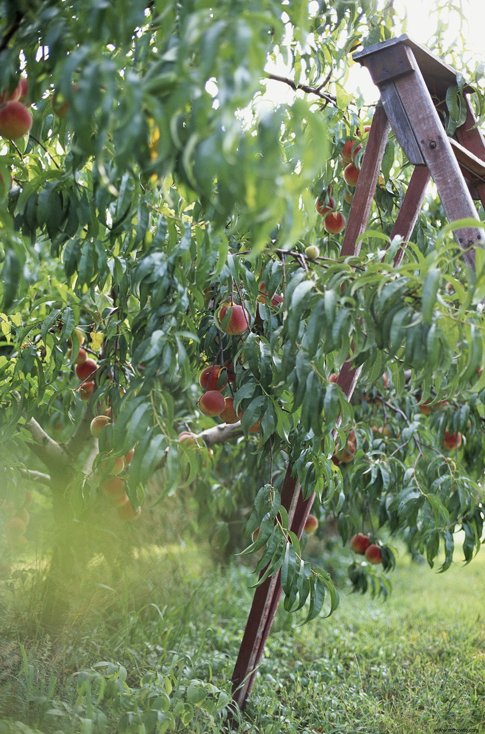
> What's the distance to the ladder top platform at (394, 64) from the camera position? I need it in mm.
It's about 2221 mm away.
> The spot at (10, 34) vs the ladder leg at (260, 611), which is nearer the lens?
Closer: the spot at (10, 34)
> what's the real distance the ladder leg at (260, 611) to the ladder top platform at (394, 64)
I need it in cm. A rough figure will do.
Approximately 172 cm.
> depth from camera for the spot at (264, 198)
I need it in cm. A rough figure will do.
Its depth is about 141 cm.
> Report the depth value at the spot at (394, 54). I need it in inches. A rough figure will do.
It's roughly 87 in from the lens.
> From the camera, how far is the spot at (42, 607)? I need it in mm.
About 2755 mm.
